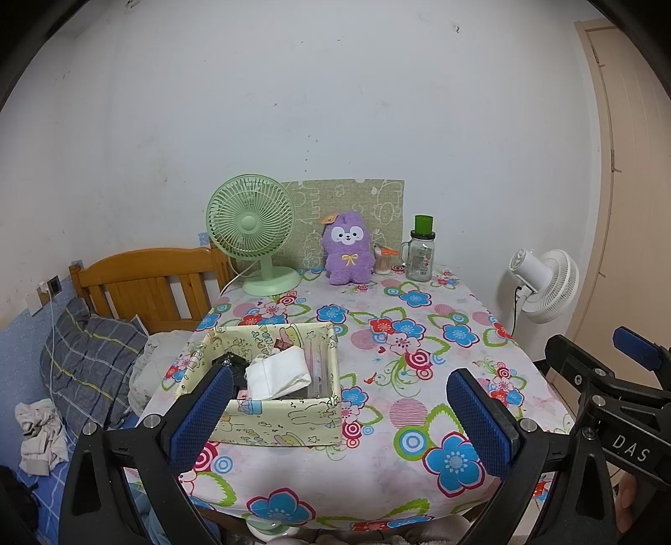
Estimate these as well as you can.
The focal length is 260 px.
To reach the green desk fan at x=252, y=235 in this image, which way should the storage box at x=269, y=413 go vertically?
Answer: up
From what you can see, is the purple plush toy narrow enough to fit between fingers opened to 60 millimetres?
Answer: No
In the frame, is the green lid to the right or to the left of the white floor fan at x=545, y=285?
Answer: left
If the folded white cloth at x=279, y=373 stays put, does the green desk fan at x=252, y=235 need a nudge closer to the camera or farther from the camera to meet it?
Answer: closer
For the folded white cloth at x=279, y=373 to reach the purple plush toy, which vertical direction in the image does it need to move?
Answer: up
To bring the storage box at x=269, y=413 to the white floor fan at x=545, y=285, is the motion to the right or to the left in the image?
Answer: right
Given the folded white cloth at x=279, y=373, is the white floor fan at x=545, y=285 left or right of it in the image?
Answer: right
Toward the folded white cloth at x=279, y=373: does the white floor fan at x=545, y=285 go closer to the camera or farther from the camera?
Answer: closer
